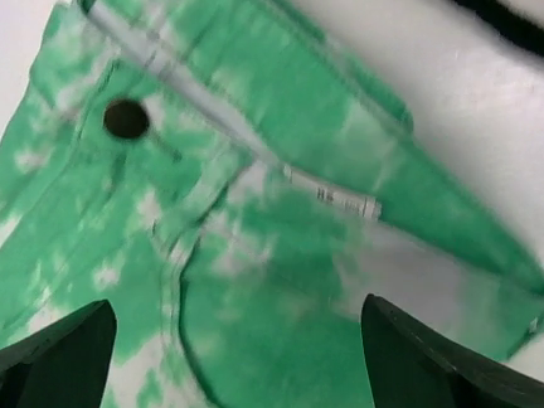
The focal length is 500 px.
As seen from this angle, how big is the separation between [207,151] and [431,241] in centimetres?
9.4

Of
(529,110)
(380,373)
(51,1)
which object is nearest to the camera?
(380,373)

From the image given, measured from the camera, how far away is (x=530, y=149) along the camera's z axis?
0.623 ft

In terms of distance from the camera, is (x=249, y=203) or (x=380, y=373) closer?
(x=380, y=373)

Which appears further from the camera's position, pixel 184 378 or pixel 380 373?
pixel 184 378

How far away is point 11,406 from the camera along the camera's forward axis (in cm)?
8.4

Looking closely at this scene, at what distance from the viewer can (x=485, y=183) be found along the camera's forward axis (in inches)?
7.74

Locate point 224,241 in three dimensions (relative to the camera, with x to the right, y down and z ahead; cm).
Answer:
(-2.0, 1.6, 20.8)

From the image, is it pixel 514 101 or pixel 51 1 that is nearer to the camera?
pixel 514 101

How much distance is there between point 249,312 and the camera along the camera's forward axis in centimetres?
21.2

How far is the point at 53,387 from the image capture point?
0.10 metres

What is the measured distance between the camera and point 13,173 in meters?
0.23

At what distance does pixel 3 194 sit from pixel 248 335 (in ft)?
0.44

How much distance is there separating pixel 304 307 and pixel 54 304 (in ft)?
0.40

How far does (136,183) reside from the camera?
0.692 feet

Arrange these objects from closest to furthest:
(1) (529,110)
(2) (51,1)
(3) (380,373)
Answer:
(3) (380,373) < (1) (529,110) < (2) (51,1)

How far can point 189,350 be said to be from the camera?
0.22 m

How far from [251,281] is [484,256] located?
92 millimetres

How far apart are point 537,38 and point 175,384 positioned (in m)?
0.20

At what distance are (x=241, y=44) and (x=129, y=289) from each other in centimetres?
11.6

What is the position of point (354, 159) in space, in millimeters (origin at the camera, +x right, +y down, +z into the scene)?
(31, -17, 193)

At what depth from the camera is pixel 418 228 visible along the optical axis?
192 mm

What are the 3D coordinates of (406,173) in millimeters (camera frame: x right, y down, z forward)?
(50, -11, 188)
